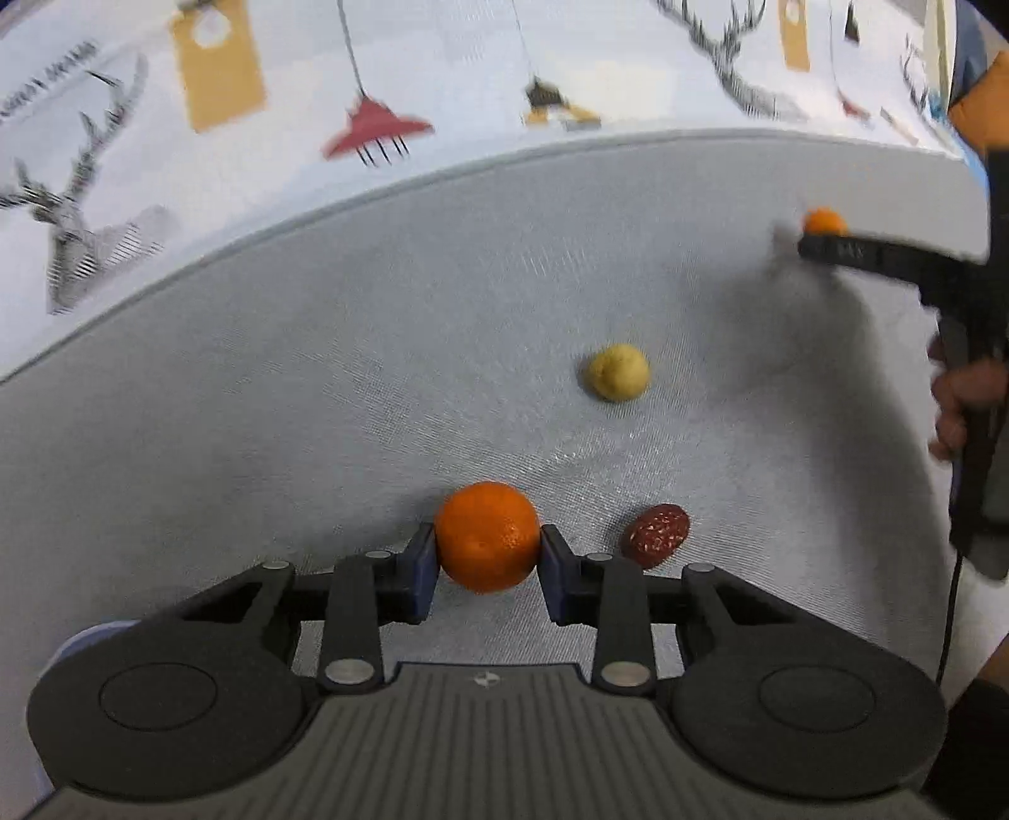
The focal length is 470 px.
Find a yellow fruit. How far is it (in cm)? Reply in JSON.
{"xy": [617, 373], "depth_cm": 19.4}
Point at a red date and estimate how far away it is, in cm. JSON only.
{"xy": [656, 535], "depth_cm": 17.0}
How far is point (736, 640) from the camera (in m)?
0.063
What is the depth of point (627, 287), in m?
0.231
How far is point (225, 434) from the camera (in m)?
0.191
